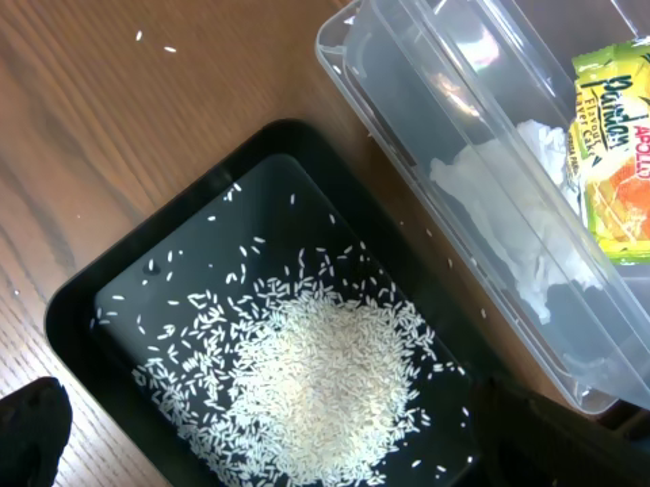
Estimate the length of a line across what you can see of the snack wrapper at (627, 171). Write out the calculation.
Real size ≈ 13.0 cm
Edge pixels: (617, 45), (635, 262)
Apparent size = √((635 - 617)² + (262 - 45)²) = 218 px
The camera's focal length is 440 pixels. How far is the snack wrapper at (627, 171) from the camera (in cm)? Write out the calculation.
Depth = focal length × real size / apparent size = 440 × 13.0 / 218 = 26.2 cm
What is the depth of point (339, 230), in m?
0.288
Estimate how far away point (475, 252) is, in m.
0.297
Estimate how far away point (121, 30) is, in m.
0.278
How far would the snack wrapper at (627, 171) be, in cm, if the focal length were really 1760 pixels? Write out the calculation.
Depth = focal length × real size / apparent size = 1760 × 13.0 / 218 = 105.0 cm
